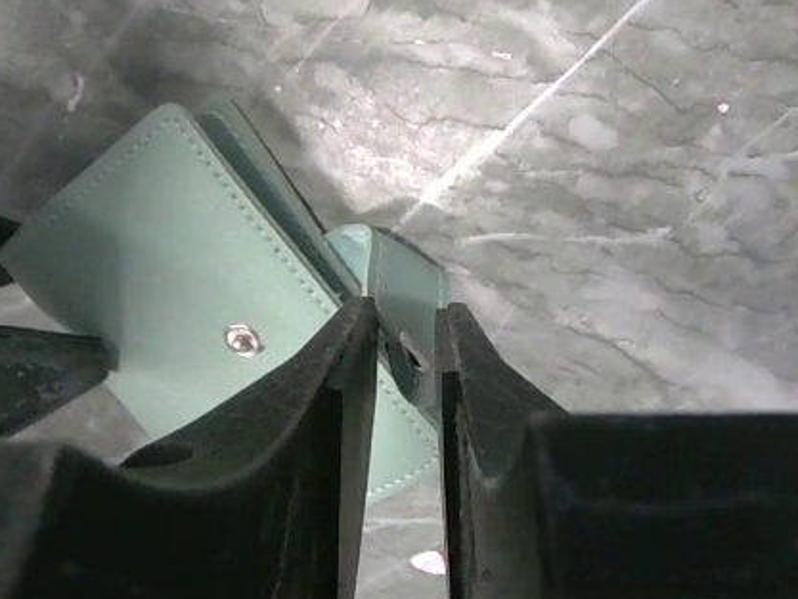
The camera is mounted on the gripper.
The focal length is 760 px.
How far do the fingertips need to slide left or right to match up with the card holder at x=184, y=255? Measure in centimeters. It comes to 5.4 cm left.
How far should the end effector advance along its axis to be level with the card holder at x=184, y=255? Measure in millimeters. 21 mm along the approach axis.
